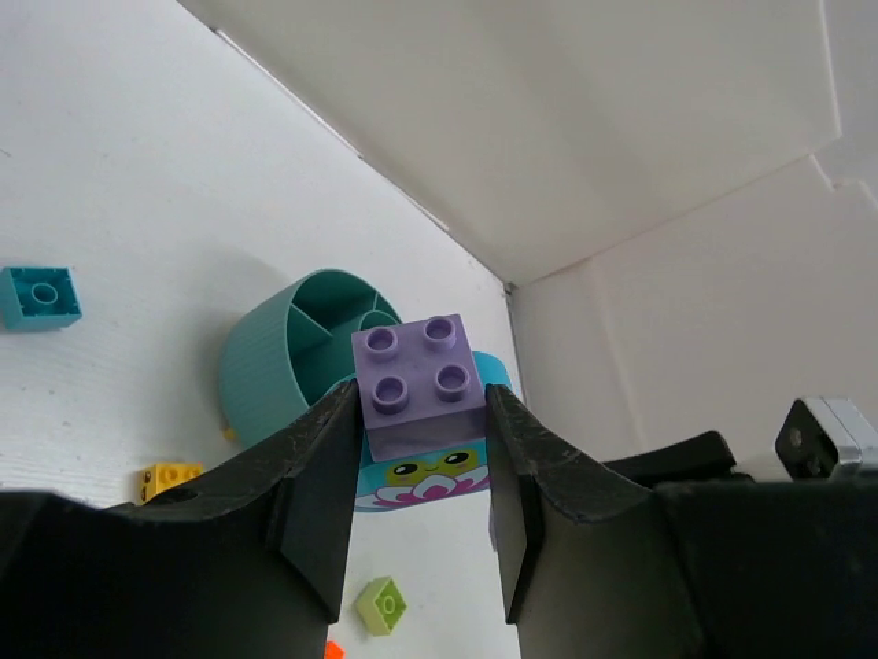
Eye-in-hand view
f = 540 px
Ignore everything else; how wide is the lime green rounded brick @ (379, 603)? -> Around 34mm, I'd say.
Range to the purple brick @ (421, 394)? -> 141mm.
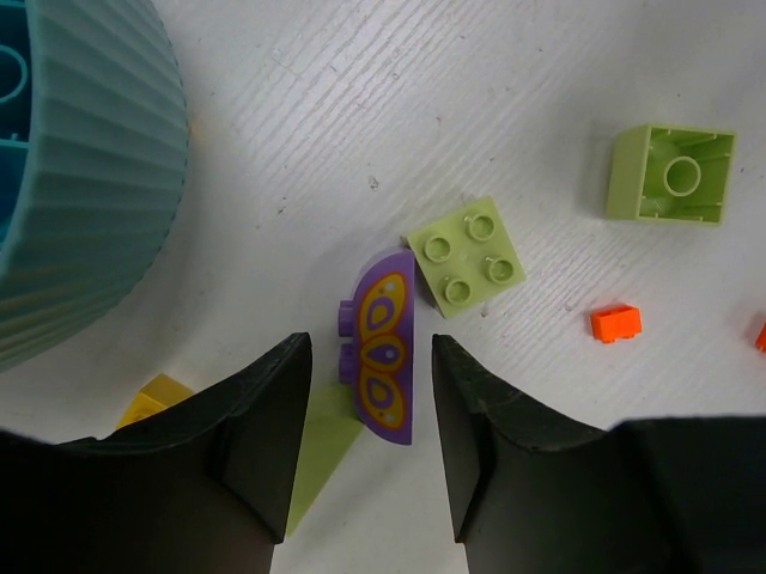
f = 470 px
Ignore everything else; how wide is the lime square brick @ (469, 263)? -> Around 30mm, I'd say.
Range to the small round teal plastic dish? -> 86mm.
